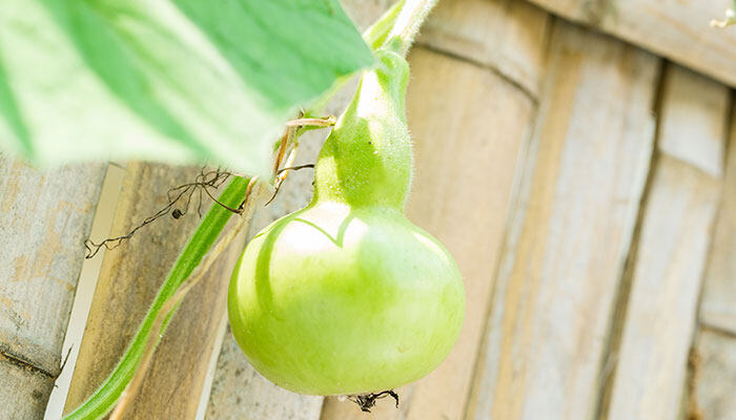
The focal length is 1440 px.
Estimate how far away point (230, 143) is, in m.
0.43
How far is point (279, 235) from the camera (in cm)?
62.9
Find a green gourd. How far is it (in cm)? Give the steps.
Location: (351, 264)
Edge pixels: (323, 393), (395, 53)
Apparent size = sqrt((395 - 323)^2 + (393 - 53)^2) = 348 px
True size: about 15.0 cm
Depth = focal length * true size / apparent size = 1440 * 15.0 / 348 = 62.1 cm
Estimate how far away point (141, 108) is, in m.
0.43
